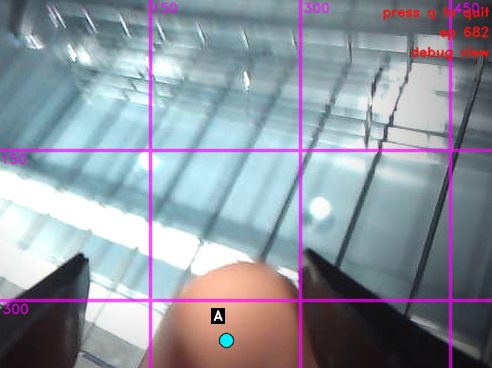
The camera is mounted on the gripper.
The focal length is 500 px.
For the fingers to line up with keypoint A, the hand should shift six millimetres to the right.
